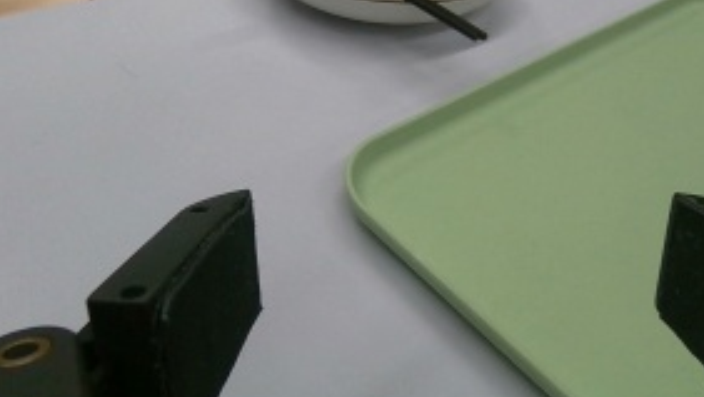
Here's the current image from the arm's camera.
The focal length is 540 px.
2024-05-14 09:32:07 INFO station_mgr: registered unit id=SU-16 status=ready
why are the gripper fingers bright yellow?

They aren't yellow, the gripper fingers are black.

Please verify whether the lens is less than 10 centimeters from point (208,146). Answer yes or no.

No

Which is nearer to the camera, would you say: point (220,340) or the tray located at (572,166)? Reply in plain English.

It's point (220,340).

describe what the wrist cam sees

Two gripper fingers stick in from the left and right edges, over a pale surface. A flat tray with a raised rim fills much of the right side. At the top, a light-coloured round dish is partly cut off, with a thin dark stick-like thing poking over its edge.

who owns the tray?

Can't tell from the photo.

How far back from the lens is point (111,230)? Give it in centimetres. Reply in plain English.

That's 22.8 centimeters.

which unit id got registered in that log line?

The registered unit id is SU-16.

